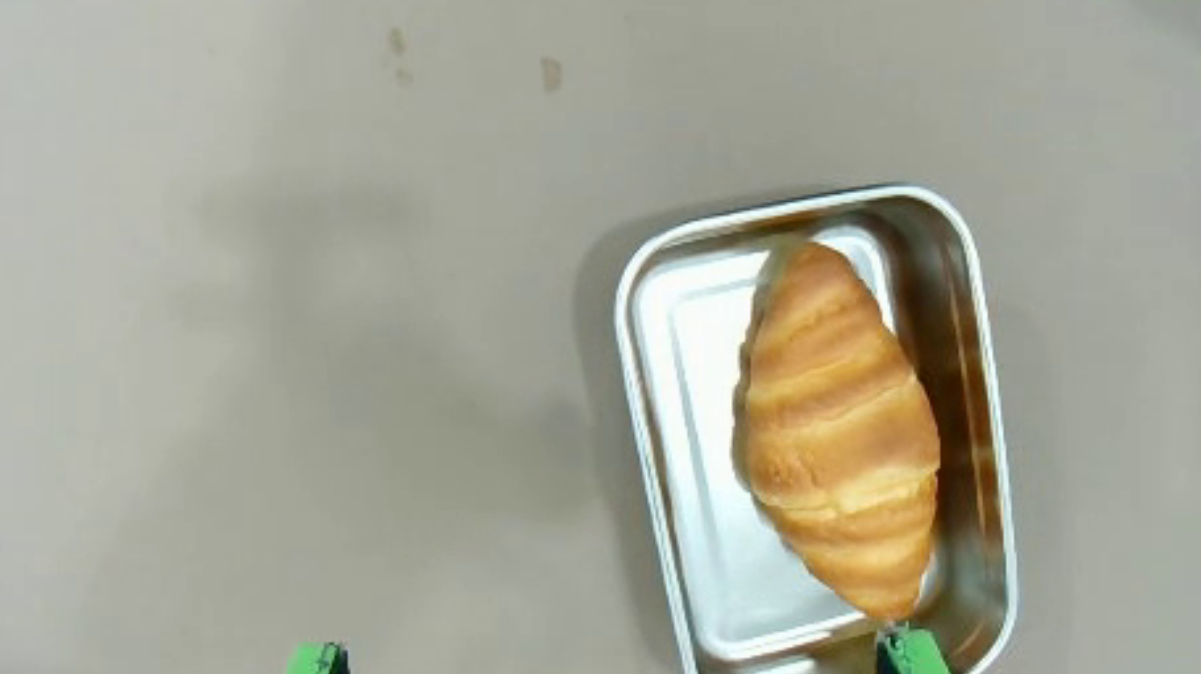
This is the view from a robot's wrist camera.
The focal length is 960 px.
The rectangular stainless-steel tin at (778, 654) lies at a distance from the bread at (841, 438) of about 0.108 m.
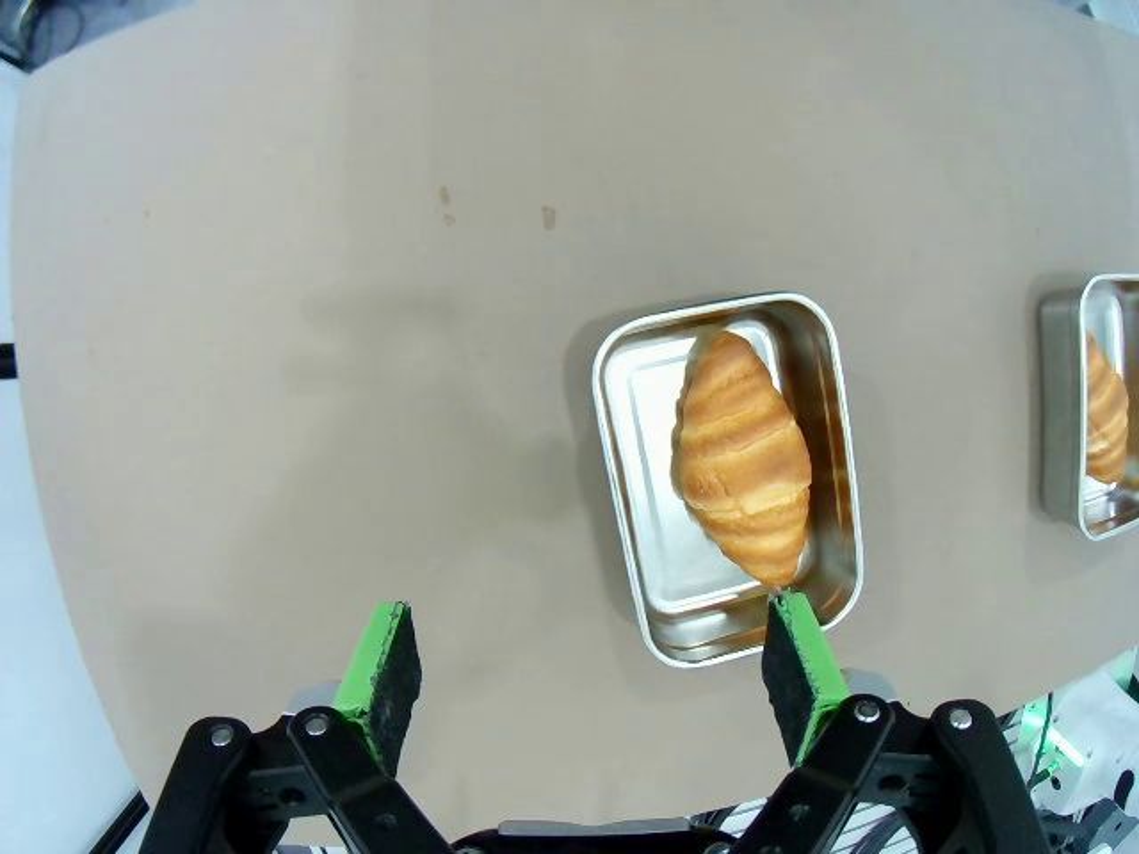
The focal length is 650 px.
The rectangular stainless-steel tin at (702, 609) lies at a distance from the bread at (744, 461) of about 0.109 m.
